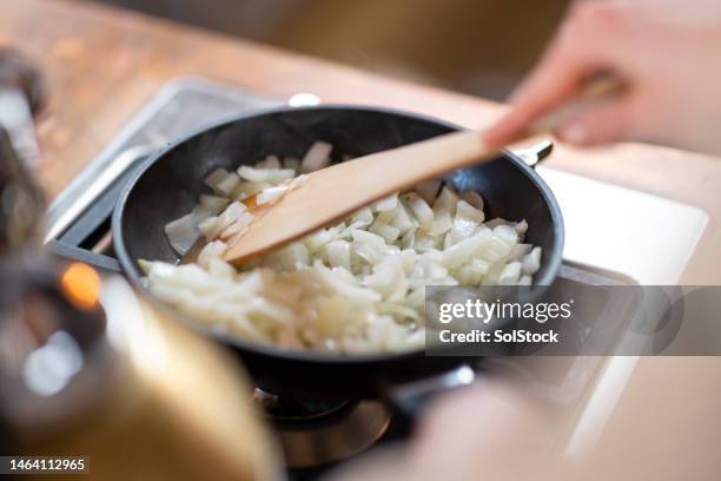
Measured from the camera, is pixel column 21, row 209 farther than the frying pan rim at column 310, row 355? yes
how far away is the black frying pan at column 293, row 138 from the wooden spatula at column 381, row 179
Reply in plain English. The estimated distance from the black frying pan at column 293, row 138 to the wooden spatula at column 381, row 179 is 11.2 cm.
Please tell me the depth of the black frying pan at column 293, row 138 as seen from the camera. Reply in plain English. The distance from the camera to the black frying pan at column 293, row 138 comes out to 79.3 cm.
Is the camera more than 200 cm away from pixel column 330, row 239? no
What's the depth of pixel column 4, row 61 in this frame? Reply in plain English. The z-distance from the camera to pixel column 4, row 61 is 93.9 cm.
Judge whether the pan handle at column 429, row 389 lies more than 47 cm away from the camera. yes
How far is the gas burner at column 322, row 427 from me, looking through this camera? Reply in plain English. The photo places the gas burner at column 322, row 427 at a depth of 69.4 cm.
